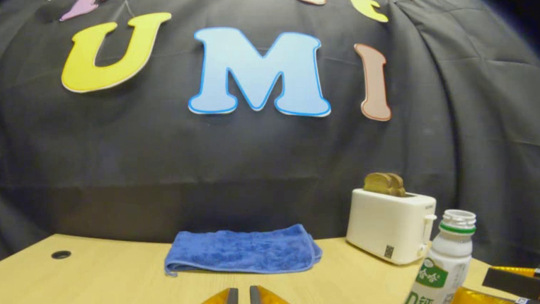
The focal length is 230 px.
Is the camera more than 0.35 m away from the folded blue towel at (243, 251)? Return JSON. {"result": true}
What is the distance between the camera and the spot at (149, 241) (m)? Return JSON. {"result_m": 0.496}
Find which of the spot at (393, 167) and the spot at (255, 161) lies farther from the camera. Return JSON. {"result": "spot at (393, 167)"}
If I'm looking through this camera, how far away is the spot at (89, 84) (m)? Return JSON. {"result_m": 0.459}
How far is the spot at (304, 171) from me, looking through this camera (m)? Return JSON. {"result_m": 0.602}
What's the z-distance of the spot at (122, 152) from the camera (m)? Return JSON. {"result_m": 0.493}
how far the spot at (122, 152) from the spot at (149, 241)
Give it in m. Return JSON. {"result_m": 0.282}
